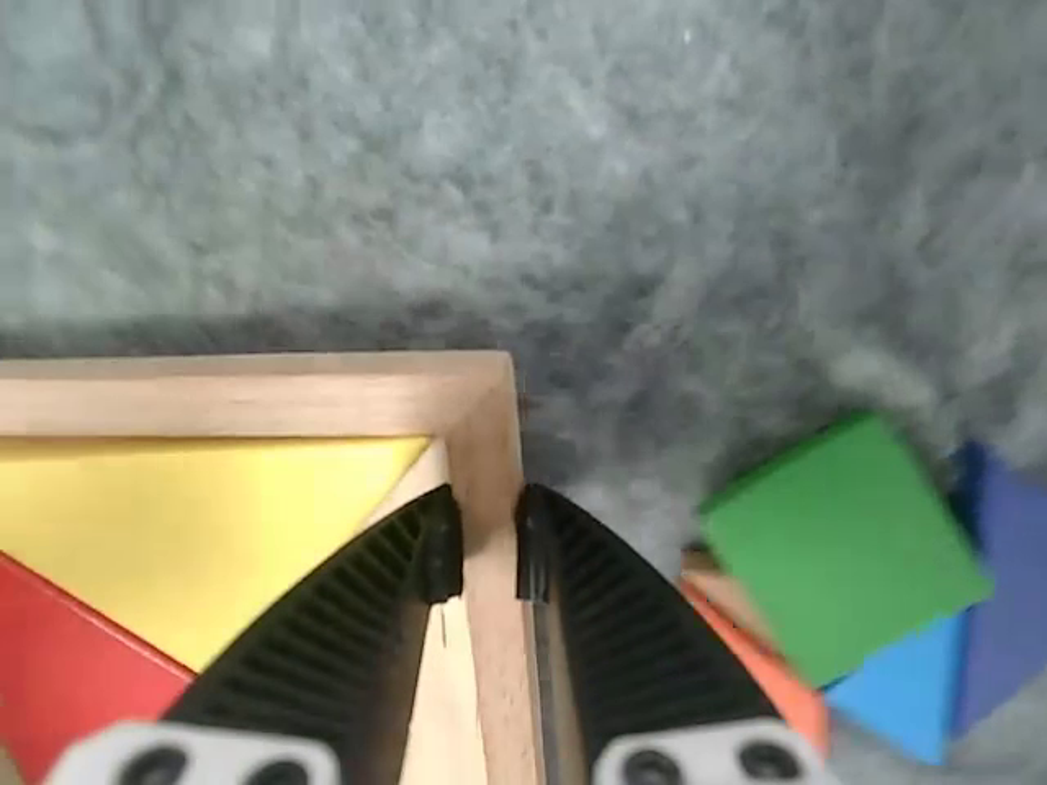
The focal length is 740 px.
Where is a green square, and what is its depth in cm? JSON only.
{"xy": [841, 540], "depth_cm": 12.2}
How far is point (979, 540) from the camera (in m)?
0.13
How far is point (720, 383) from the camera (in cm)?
12.6
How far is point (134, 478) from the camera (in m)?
0.13
